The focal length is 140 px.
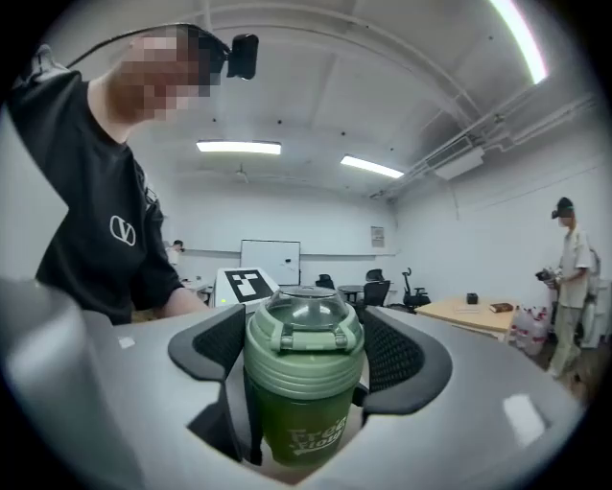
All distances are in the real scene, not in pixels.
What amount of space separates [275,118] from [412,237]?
402.3 cm

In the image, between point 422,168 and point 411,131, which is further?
point 422,168

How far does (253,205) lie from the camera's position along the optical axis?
3.095 m

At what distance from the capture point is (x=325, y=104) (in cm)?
157.6

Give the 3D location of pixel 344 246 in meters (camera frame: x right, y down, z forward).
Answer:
(0.958, 0.050, 3.503)

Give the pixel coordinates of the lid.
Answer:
(304, 335)

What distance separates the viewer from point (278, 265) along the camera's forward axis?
115.69 inches

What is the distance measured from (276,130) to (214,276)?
3.116 meters

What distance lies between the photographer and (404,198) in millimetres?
3508

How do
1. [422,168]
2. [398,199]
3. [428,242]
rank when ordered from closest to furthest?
[422,168]
[428,242]
[398,199]

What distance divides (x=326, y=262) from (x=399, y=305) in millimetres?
2484

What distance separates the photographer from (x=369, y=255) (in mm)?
3667

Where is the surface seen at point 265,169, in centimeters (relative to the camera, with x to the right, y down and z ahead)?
(-92.8, -172.0, 298.2)

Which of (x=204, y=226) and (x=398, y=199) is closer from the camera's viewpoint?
(x=204, y=226)

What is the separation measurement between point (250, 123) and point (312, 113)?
3.321 ft

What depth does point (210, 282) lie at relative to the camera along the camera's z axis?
275.5cm

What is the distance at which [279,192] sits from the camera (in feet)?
10.677

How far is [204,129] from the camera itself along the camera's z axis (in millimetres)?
1797
